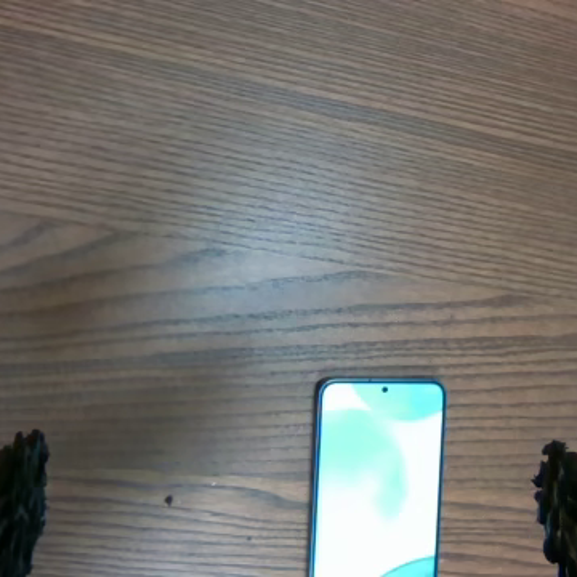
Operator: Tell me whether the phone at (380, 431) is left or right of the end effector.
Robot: right
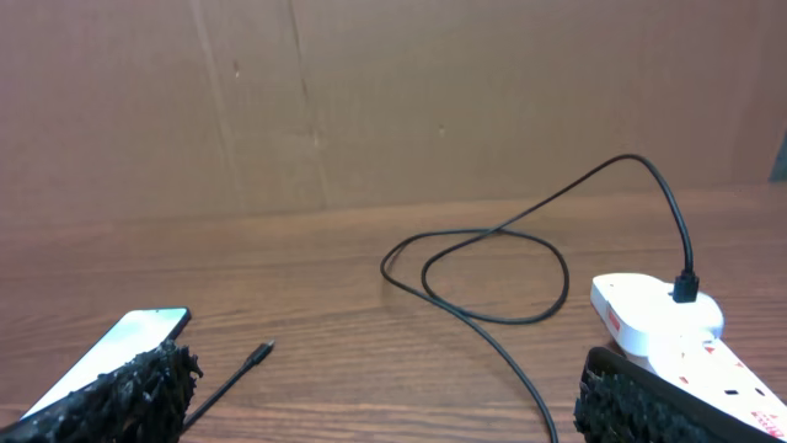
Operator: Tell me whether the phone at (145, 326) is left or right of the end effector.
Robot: left
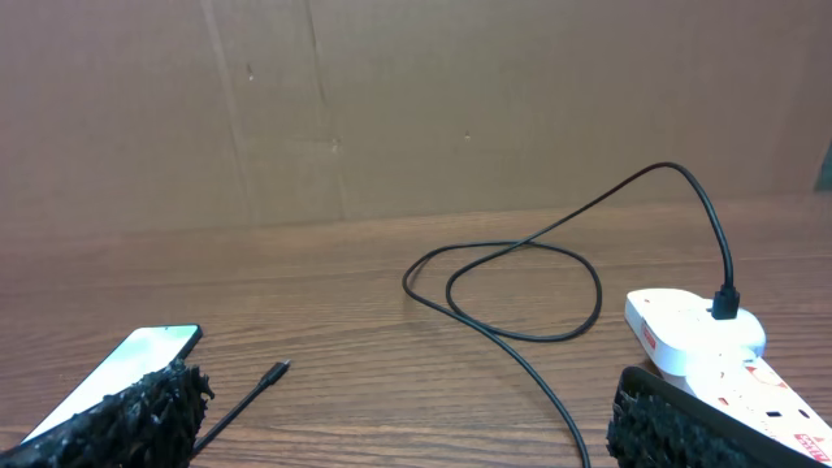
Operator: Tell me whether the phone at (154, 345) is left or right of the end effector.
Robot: left
